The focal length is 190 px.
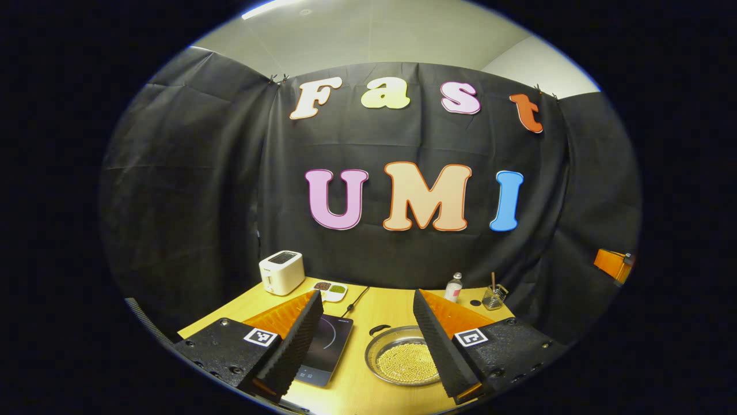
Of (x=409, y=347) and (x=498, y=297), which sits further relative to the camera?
(x=498, y=297)

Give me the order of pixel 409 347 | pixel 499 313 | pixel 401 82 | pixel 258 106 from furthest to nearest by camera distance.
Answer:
pixel 258 106 > pixel 401 82 > pixel 499 313 > pixel 409 347

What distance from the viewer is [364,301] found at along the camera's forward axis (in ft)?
2.211

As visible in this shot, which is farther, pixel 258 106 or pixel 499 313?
pixel 258 106

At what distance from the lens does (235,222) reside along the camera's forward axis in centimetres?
76.9

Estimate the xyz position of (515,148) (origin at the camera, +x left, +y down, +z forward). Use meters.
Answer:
(-0.631, -0.309, 0.561)

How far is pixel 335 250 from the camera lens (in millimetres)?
794

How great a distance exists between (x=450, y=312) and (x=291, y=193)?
0.856 m

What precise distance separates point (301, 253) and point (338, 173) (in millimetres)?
464

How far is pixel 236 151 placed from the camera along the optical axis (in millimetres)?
723

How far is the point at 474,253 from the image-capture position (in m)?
0.671

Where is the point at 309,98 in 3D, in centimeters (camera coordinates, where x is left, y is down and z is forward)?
(31.5, -67.2, 76.1)

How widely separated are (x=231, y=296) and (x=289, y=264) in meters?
0.517

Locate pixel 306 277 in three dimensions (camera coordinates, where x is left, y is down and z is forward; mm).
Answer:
(318, 376, 833)

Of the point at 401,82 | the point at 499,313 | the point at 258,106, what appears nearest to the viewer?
the point at 499,313

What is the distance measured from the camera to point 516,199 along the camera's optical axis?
0.593 metres

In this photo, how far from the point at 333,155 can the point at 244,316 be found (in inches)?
32.42

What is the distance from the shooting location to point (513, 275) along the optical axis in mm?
631

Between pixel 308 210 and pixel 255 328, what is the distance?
2.538 feet

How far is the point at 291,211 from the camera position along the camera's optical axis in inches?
32.61

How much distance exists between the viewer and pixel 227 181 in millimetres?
706

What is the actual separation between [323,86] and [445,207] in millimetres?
914

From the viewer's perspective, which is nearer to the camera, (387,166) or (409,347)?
(409,347)
